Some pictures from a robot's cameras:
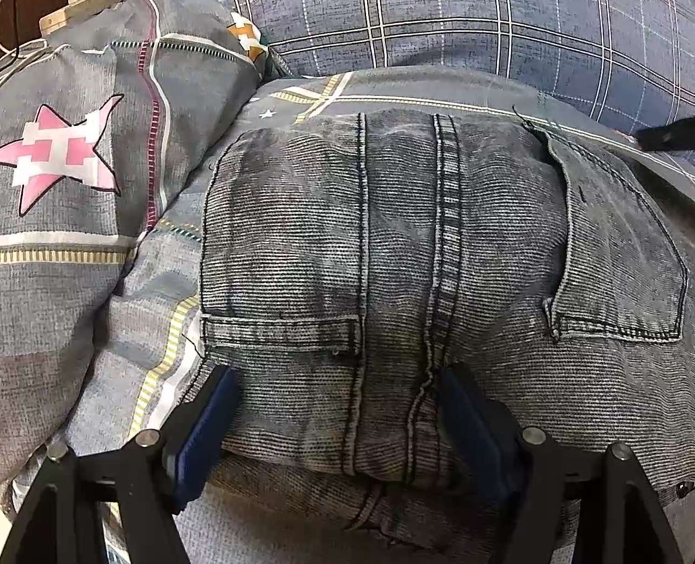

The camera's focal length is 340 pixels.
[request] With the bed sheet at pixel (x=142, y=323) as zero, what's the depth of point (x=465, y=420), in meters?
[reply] -0.063 m
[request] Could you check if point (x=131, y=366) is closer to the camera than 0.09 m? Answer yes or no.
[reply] no
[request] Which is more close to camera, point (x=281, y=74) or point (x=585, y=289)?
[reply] point (x=585, y=289)
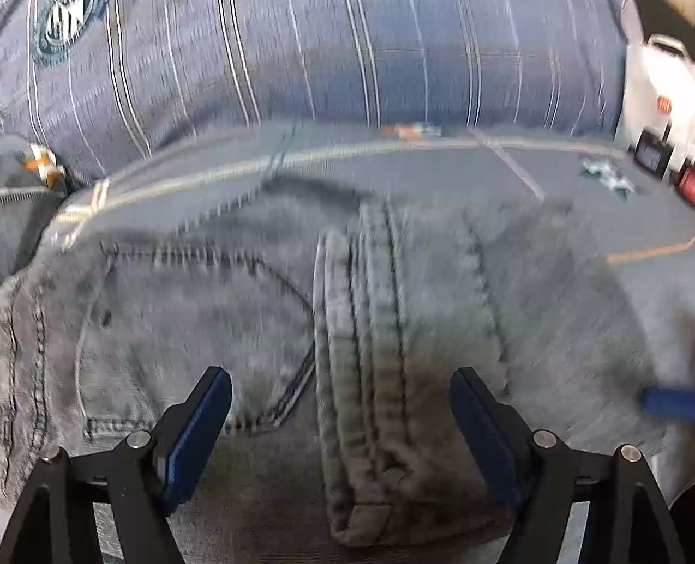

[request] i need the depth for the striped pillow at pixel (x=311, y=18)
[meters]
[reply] 0.321 m
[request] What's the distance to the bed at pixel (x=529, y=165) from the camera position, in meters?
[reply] 0.305 m
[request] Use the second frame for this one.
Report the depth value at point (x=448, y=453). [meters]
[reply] 0.125 m
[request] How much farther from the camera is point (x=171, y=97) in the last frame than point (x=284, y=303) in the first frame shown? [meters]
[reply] 0.220 m
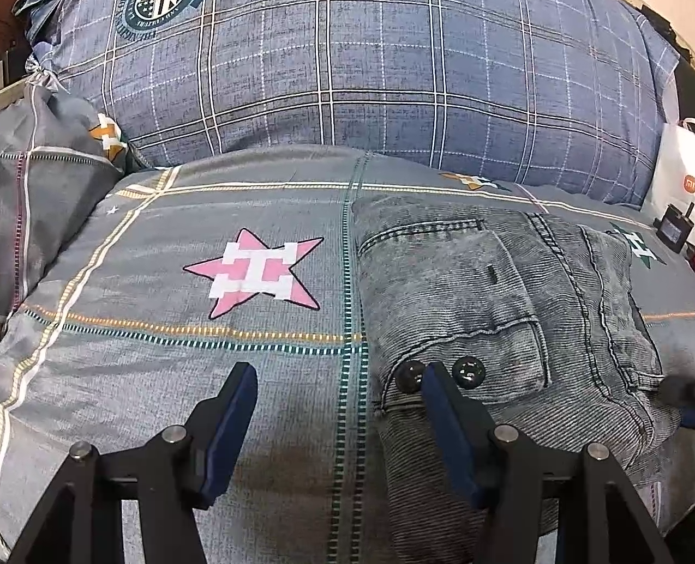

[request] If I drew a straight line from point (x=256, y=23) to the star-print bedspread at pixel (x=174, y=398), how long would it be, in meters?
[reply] 0.449 m
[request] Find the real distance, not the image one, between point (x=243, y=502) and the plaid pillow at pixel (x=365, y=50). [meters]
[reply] 0.486 m
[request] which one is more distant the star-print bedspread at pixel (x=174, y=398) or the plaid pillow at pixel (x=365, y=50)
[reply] the plaid pillow
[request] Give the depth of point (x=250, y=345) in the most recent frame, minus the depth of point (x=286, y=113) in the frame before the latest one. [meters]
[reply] -0.195 m
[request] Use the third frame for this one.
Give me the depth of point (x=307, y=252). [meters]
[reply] 0.260 m
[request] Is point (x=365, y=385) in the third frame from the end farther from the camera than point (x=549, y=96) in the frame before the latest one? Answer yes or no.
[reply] no
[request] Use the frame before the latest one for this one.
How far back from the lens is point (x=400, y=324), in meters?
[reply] 0.161 m
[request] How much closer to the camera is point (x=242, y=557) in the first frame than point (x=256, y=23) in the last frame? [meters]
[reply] 0.242 m
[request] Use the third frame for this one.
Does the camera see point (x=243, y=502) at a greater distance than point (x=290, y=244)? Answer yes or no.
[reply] no
